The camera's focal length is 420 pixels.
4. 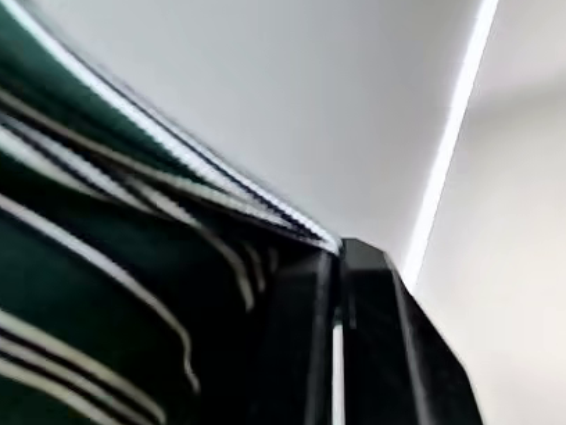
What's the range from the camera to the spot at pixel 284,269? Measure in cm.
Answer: 7.8
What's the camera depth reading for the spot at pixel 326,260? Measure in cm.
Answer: 8.0
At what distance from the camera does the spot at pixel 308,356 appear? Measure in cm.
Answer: 6.3
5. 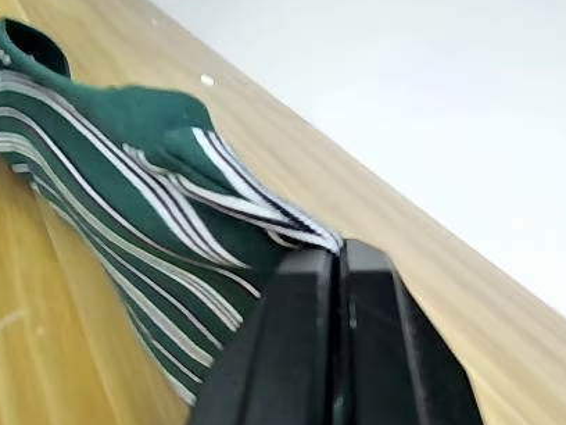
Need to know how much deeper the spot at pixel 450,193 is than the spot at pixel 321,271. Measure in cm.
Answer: 58.5
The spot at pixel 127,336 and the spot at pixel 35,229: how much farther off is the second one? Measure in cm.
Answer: 3.4
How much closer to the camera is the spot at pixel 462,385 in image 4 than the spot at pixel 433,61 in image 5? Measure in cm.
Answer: 59.3
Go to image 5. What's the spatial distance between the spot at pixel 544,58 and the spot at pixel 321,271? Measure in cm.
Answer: 65.3
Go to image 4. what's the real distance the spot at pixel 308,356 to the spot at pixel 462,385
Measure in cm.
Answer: 3.2
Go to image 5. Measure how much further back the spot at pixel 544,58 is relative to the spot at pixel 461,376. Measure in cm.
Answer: 51.6
